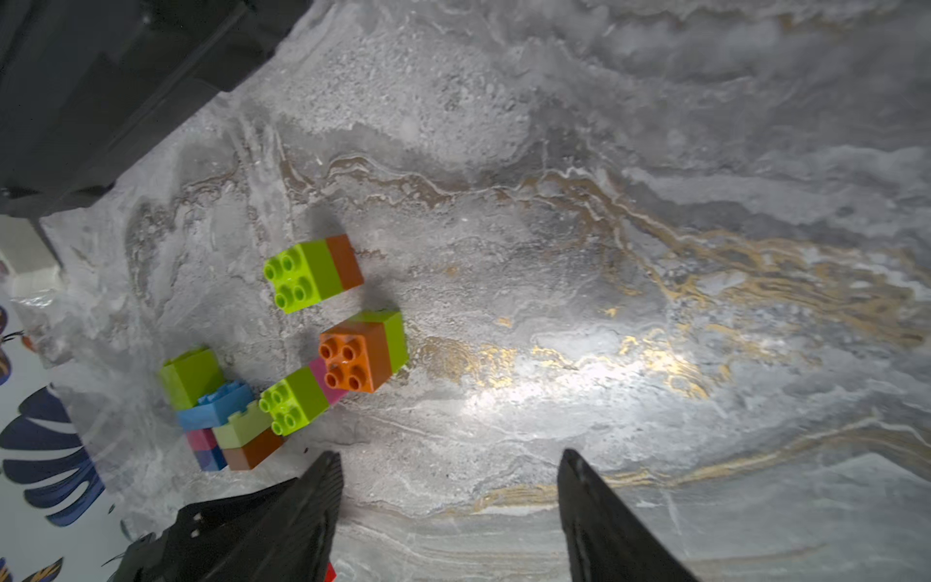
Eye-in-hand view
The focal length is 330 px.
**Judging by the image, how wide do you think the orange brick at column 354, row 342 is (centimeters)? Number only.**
3.5

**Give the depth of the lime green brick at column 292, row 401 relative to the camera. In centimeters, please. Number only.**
21.1

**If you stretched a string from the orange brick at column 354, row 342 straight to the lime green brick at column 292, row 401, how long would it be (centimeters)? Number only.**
7.6

